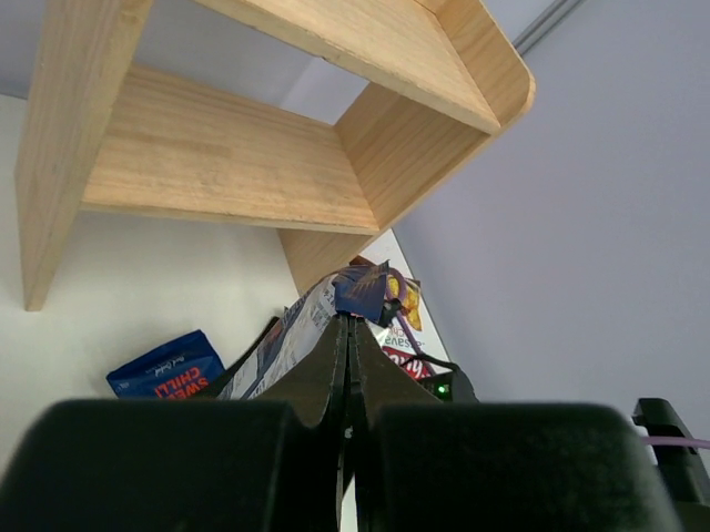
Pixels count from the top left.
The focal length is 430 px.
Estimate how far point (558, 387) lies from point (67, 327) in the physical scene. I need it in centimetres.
Around 82.7 centimetres.

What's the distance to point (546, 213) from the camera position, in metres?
Around 0.858 metres.

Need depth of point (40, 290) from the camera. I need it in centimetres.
Around 45.6 centimetres.

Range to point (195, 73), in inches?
Around 27.7 inches.

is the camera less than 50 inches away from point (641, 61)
Yes.

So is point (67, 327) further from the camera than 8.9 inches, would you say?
Yes.

